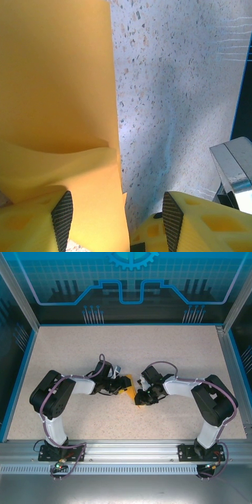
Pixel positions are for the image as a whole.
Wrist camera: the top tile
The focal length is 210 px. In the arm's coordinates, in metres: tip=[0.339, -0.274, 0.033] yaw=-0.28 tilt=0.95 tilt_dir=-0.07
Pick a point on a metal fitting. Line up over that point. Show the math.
Metal fitting: pixel (245, 168)
Spot straight below the gripper: (90, 187)
Offset right in the picture ≈ 0.054 m
Offset up in the picture ≈ 0.008 m
Picture right, in the arm's axes = (cos(yaw), sin(yaw)) = (cos(-0.28), sin(-0.28)) = (0.961, -0.276)
Picture up, in the arm's axes = (-sin(yaw), cos(yaw)) = (0.276, 0.961)
Move = offset right × picture right + offset up × picture up = 0.054 × (0.961, -0.276) + 0.008 × (0.276, 0.961) = (0.054, -0.007) m
Goal = tip + move = (0.339, -0.274) + (0.054, -0.007) = (0.393, -0.281) m
Distance to move = √(0.054² + (-0.007)²) = 0.054 m
Lined up to begin with (within 0.02 m)? 0.054 ≥ 0.02, so no
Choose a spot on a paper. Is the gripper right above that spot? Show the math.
Paper: pixel (25, 78)
Spot straight below the gripper: (90, 187)
Offset right in the picture ≈ -0.023 m
Offset up in the picture ≈ 0.056 m
Picture right, in the arm's axes = (cos(yaw), sin(yaw)) = (cos(-0.28), sin(-0.28)) = (0.961, -0.276)
Picture up, in the arm's axes = (-sin(yaw), cos(yaw)) = (0.276, 0.961)
Move = offset right × picture right + offset up × picture up = -0.023 × (0.961, -0.276) + 0.056 × (0.276, 0.961) = (-0.007, 0.060) m
Goal = tip + move = (0.339, -0.274) + (-0.007, 0.060) = (0.332, -0.214) m
Distance to move = √((-0.007)² + 0.060²) = 0.060 m
Lined up (within 0.02 m)? 0.060 ≥ 0.02, so no
